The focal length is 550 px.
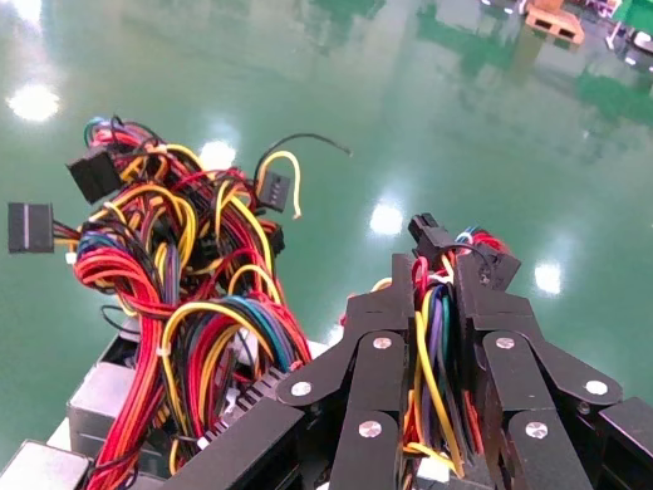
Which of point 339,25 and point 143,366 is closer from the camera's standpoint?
point 143,366

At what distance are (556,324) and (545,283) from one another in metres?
0.213

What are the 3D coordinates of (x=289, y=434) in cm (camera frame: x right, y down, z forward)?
(-0.6, 3.2, 9.2)

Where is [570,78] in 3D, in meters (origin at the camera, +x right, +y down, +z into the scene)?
(1.833, -1.253, 3.946)

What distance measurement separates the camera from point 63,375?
132.2 cm

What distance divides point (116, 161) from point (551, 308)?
198.8cm

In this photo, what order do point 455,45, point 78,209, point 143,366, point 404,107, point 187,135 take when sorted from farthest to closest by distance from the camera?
point 455,45
point 404,107
point 187,135
point 78,209
point 143,366

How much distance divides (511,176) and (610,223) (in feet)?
1.771

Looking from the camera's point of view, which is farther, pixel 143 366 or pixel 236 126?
pixel 236 126

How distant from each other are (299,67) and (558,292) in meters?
1.721

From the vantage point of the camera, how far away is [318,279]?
179.4 centimetres

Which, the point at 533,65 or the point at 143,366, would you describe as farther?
the point at 533,65

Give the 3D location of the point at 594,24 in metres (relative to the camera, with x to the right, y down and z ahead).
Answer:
(2.709, -2.236, 5.291)

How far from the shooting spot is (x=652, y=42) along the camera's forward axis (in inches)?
199.65

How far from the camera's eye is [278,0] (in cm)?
352.1

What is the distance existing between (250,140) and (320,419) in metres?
2.230

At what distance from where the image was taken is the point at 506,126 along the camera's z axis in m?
3.028

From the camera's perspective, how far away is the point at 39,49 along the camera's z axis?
235.7 centimetres

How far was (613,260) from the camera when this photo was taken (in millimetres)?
2309

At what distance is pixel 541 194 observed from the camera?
257.8 cm

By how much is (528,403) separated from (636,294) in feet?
7.995

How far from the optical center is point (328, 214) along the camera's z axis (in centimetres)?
205.9

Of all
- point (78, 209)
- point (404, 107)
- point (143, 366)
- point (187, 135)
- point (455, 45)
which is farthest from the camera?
point (455, 45)
